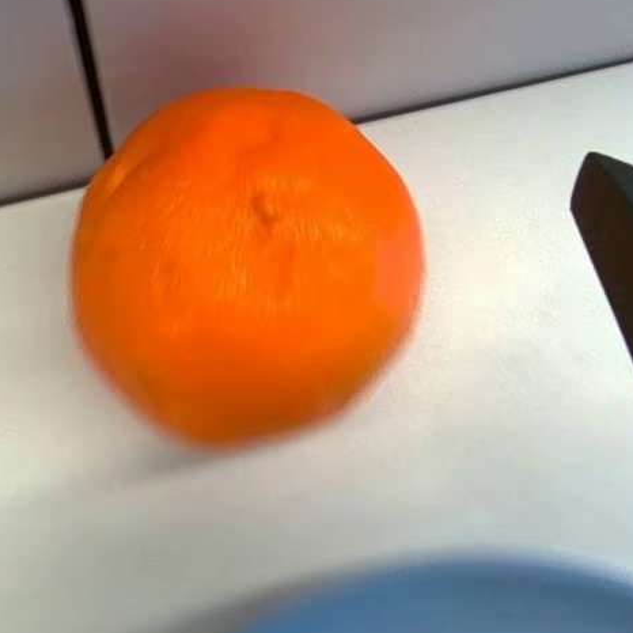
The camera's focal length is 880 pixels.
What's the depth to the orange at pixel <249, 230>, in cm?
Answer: The depth is 16.6 centimeters.
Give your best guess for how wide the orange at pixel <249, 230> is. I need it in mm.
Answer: Around 71 millimeters across.
